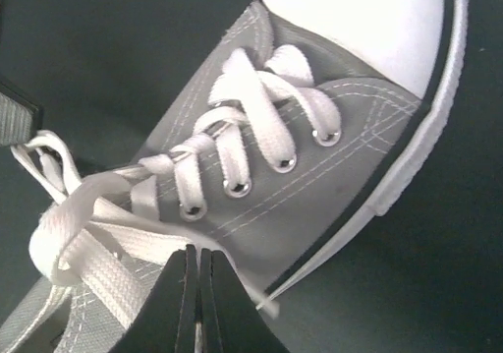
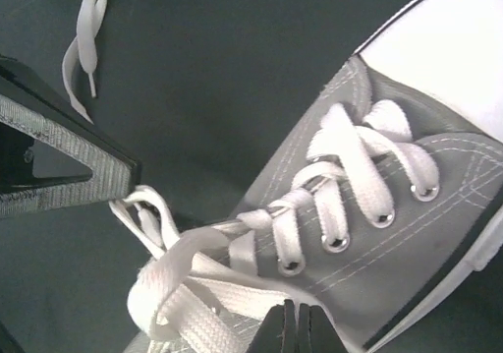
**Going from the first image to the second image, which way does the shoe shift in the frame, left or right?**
right

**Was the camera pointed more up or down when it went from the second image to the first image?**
down

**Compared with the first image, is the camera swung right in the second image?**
no

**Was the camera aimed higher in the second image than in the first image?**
yes

